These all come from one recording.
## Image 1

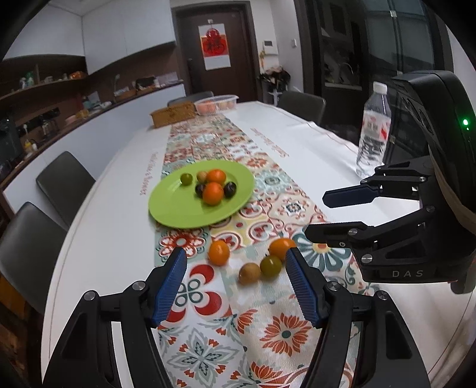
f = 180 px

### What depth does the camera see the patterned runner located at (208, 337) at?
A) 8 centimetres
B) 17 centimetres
B

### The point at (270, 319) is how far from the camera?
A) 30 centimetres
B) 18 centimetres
B

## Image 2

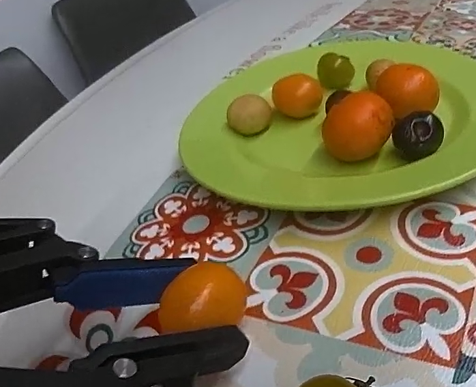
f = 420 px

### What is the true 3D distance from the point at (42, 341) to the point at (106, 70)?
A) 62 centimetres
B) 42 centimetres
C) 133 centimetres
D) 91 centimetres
D

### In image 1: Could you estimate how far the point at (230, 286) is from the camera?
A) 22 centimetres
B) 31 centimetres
A

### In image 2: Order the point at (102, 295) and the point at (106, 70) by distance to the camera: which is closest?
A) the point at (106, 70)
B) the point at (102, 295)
B

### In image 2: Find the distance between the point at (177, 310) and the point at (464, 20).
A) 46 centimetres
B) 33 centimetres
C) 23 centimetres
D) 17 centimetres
A

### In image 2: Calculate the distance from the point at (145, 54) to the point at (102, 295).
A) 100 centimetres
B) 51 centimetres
B

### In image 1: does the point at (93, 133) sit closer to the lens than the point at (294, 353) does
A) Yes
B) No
B

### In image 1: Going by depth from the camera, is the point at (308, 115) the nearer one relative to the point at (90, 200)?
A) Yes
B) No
B

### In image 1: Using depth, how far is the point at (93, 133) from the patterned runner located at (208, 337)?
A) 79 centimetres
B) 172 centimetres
B

